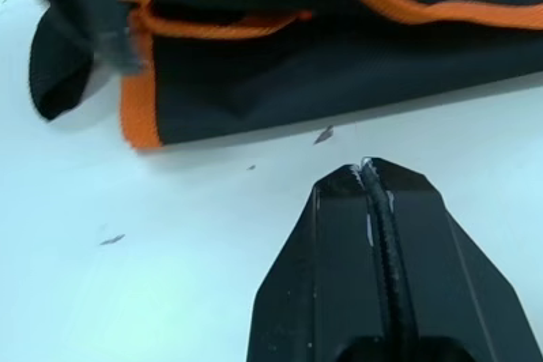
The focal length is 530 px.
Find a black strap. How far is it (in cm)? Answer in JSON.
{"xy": [60, 71], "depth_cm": 15.6}
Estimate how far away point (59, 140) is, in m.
0.157
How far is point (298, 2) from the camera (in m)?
0.139
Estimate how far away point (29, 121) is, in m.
0.162
